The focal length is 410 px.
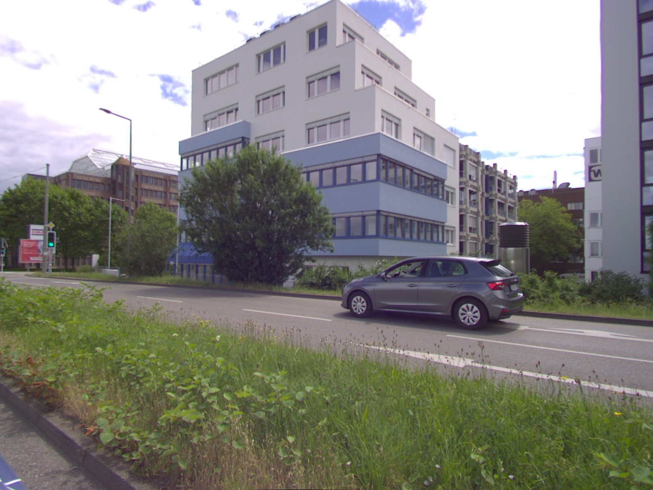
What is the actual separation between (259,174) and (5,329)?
11633 millimetres

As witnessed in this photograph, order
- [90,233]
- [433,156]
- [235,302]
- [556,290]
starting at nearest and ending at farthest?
[556,290] → [235,302] → [433,156] → [90,233]

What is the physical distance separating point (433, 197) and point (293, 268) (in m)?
19.2

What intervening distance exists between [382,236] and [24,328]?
75.4 feet

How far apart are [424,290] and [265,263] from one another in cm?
979

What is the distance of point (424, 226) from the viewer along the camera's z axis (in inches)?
1295

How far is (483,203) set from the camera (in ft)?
212

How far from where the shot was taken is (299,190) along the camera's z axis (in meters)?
17.7

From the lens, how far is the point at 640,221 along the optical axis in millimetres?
23255

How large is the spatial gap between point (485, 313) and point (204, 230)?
13.3 m

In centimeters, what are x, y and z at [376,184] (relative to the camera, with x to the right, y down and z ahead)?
(328, -387, 2706)

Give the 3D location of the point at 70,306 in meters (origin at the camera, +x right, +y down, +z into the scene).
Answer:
(-4.50, 1.05, 6.92)

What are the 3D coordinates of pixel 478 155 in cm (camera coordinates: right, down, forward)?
(2157, -1234, 5935)

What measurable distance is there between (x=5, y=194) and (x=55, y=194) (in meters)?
10.3

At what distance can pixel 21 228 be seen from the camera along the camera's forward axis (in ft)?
195

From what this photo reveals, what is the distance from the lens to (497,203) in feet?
217

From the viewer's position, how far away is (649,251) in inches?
911

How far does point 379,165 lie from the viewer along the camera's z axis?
89.6 feet

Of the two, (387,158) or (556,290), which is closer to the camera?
(556,290)

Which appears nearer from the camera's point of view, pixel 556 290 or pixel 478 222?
pixel 556 290

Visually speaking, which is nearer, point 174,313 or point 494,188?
point 174,313

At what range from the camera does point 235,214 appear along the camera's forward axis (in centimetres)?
1715

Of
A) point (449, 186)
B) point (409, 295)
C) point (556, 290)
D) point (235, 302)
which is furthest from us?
point (449, 186)
